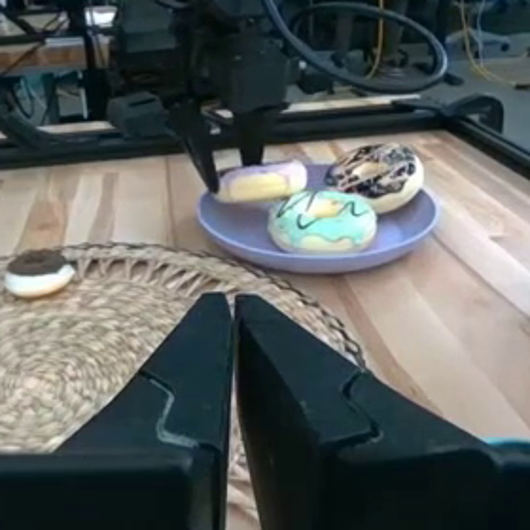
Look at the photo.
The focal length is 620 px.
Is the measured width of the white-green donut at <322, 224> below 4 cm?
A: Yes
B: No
B: No
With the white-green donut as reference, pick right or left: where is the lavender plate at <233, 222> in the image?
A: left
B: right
A: left
